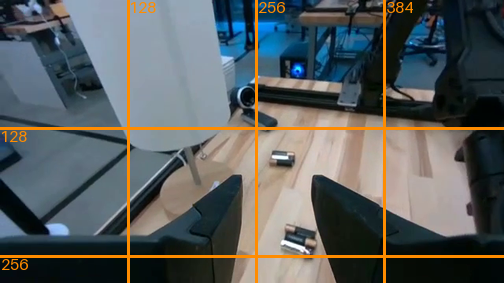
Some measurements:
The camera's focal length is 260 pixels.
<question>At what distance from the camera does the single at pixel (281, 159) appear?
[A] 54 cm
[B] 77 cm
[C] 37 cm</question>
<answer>[A] 54 cm</answer>
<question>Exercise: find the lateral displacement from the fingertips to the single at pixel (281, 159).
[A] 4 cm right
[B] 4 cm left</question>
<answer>[A] 4 cm right</answer>
